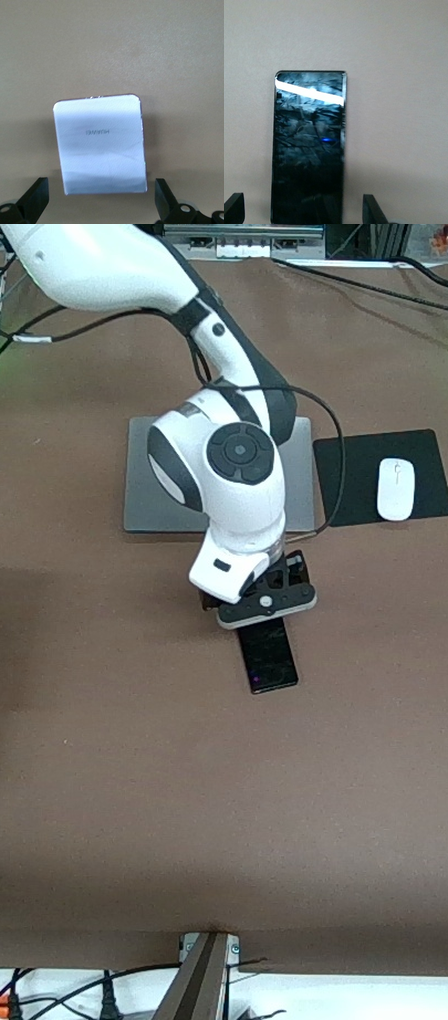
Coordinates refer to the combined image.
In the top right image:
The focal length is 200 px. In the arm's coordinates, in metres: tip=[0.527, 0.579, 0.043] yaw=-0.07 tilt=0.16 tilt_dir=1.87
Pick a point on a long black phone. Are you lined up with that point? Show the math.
Long black phone: pixel (309, 150)
Spot straight below the gripper: (309, 187)
Gap right in the image ≈ 0.000 m
Gap up in the image ≈ 0.036 m
Image right, in the arm's axes = (cos(yaw), sin(yaw)) = (cos(-0.07), sin(-0.07)) = (0.998, -0.070)
Image up, in the arm's axes = (-sin(yaw), cos(yaw)) = (0.070, 0.998)
Move = gap right × image right + gap up × image up = 0.000 × (0.998, -0.070) + 0.036 × (0.070, 0.998) = (0.003, 0.036) m
New position = tip + move = (0.527, 0.579) + (0.003, 0.036) = (0.530, 0.615) m
Distance to move = √(0.003² + 0.036²) = 0.036 m
Lined up (within 0.02 m)? 0.036 ≥ 0.02, so no
